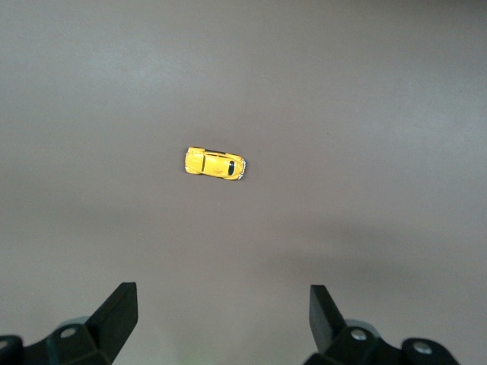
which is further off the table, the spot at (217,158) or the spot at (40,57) It's the spot at (217,158).
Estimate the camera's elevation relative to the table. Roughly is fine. It's 55 cm up.
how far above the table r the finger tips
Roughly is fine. The tips are 40 cm up.
